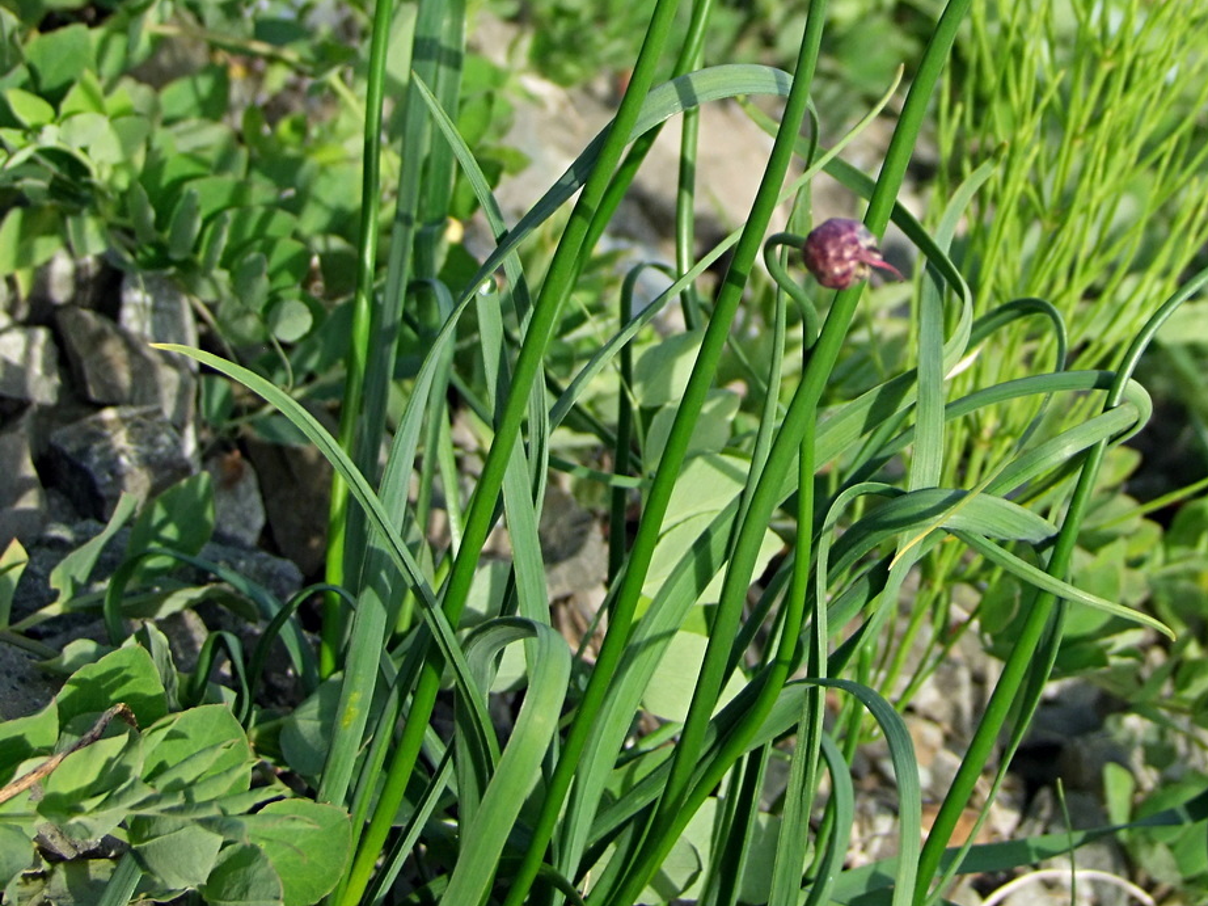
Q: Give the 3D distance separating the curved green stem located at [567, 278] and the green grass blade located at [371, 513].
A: It's about 7.0 cm.
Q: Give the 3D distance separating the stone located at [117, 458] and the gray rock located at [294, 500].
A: It's about 5.9 cm.
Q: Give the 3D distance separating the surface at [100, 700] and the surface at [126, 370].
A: It's about 20.2 cm.
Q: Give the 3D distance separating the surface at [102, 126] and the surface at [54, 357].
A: It's about 9.1 cm.
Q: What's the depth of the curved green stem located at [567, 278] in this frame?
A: Approximately 56.0 cm.
